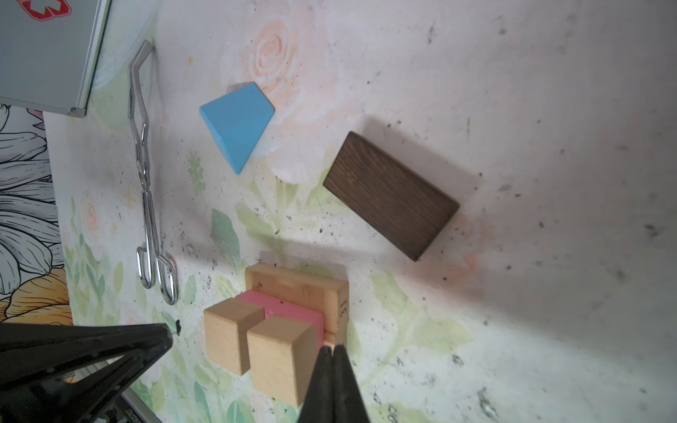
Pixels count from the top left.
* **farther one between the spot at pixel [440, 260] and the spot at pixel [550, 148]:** spot at pixel [440, 260]
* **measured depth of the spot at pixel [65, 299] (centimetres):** 48.8
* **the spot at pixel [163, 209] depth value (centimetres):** 24.1
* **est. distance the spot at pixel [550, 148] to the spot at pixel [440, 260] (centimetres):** 5.8
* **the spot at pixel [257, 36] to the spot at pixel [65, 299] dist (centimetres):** 65.5
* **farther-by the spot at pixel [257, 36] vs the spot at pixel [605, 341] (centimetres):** 6.5
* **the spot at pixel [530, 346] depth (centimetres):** 10.1
